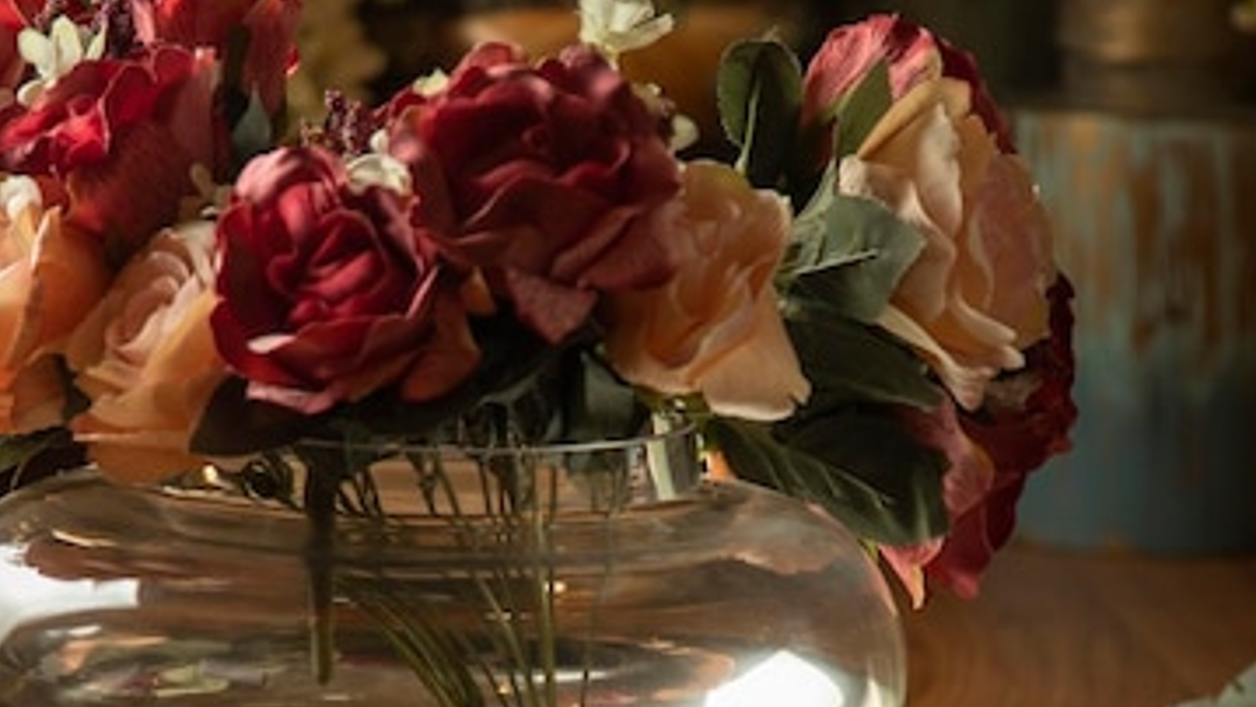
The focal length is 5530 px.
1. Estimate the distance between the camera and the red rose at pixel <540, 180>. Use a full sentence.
From the viewpoint of this photo, the red rose at pixel <540, 180> is 1.44 m away.
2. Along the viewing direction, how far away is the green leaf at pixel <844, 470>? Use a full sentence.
By my estimate, the green leaf at pixel <844, 470> is 1.55 m from the camera.
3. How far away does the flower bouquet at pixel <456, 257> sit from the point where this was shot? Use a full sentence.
The distance between the lens and the flower bouquet at pixel <456, 257> is 1.45 m.
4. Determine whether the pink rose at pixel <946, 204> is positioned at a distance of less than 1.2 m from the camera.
no
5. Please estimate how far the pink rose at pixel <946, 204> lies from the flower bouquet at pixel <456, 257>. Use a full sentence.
The direct distance between the pink rose at pixel <946, 204> and the flower bouquet at pixel <456, 257> works out to 0.15 m.
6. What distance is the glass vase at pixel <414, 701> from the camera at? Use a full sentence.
The glass vase at pixel <414, 701> has a depth from the camera of 1.53 m.
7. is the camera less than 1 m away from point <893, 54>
no
